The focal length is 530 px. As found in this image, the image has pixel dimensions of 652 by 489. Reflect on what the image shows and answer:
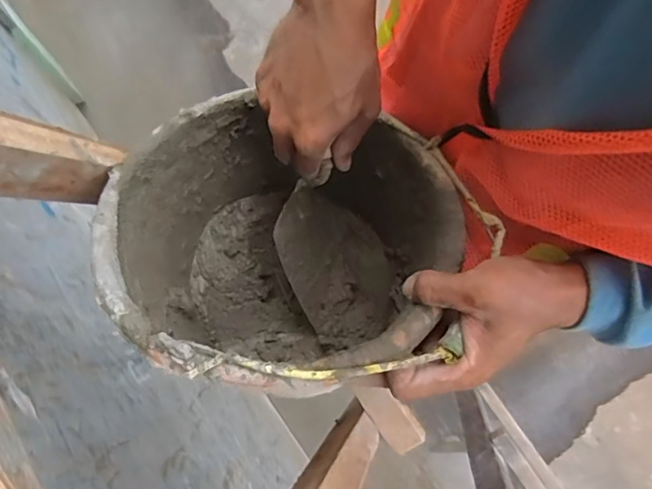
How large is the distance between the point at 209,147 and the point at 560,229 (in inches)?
12.19

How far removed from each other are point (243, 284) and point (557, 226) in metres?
0.311

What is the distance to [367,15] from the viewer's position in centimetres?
35.5

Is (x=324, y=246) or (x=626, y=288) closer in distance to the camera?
(x=626, y=288)

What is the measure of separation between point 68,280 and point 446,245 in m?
0.716

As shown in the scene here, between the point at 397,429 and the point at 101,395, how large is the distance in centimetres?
40.0

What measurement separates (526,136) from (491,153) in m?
0.053

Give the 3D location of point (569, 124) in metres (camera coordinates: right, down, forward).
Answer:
(0.128, -0.064, 0.287)

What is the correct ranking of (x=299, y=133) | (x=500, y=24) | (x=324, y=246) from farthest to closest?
(x=324, y=246), (x=299, y=133), (x=500, y=24)

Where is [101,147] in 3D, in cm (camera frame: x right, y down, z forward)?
(-19.3, -8.4, 44.3)

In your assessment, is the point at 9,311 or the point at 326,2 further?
the point at 9,311

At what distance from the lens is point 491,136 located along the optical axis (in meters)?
0.356

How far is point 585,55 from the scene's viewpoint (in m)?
0.255

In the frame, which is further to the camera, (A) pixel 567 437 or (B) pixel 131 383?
(A) pixel 567 437

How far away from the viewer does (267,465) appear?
1400 millimetres

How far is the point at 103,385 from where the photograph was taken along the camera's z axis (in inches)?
28.81

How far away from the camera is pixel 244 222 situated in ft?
1.795

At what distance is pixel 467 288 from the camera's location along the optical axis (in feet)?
1.080

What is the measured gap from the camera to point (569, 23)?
256 millimetres

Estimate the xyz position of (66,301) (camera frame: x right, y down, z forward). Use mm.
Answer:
(-407, 89, 803)

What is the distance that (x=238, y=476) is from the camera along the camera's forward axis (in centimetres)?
107.9

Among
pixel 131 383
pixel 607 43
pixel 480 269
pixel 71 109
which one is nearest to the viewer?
pixel 607 43

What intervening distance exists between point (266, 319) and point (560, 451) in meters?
2.254
